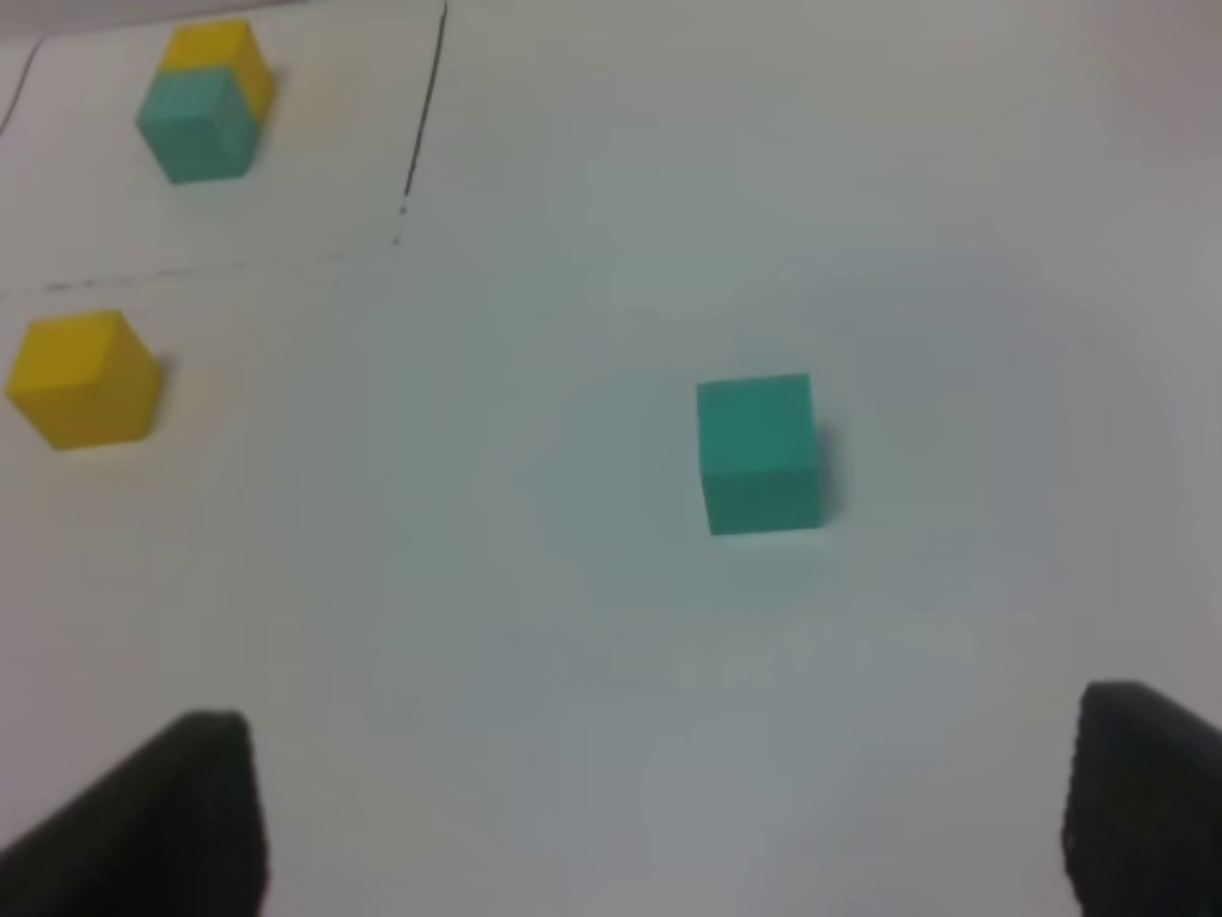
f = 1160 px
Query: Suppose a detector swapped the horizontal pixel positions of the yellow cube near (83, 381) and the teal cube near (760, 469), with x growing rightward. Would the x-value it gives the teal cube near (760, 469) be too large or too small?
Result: Too small
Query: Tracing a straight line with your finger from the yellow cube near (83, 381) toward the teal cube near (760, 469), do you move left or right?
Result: Right
